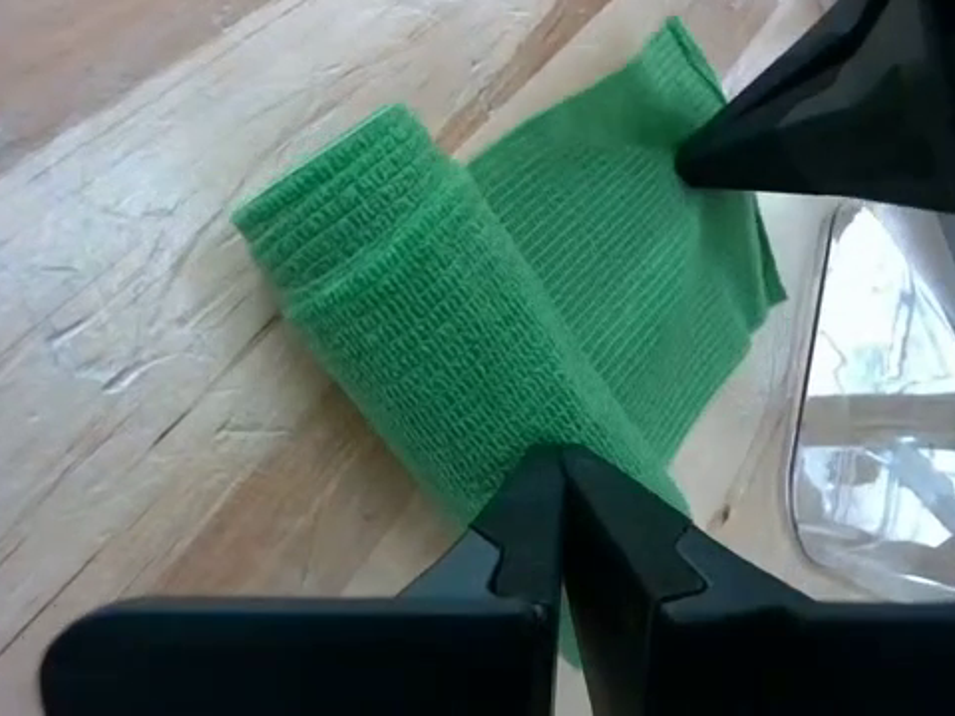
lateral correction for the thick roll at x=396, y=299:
Left.
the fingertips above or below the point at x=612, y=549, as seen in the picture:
Above.
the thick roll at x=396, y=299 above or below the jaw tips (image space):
Above.
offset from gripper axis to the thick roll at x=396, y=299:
0.028 m left; 0.029 m up.
